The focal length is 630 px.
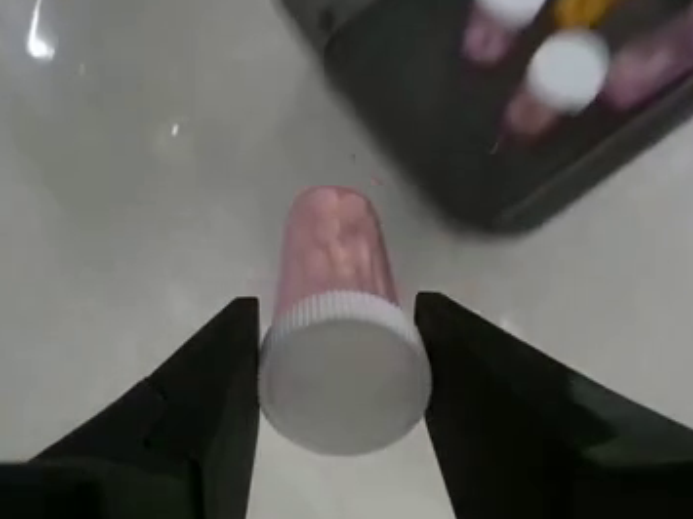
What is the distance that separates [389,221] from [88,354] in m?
0.161

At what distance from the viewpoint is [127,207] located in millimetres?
309

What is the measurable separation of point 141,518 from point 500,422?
0.044 meters

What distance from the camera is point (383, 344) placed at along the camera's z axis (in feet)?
0.295

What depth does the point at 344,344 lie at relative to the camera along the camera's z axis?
0.089 metres

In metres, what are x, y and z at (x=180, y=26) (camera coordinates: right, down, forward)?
(-0.085, -0.119, 0.312)

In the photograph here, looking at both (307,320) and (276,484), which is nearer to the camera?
(307,320)

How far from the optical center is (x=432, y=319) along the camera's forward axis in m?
0.097

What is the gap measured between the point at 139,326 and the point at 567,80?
220 millimetres

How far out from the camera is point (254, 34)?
0.309 meters

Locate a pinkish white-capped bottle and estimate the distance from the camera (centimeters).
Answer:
[338, 326], 8.8 centimeters

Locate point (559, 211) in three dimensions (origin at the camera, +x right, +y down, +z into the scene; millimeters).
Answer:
(96, -22, 296)

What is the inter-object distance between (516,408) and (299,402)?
33 mm

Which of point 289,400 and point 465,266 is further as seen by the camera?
point 465,266

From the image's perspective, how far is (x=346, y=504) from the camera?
11.64 inches

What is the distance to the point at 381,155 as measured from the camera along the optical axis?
30.2 cm

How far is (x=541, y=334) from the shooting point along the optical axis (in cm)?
29.4
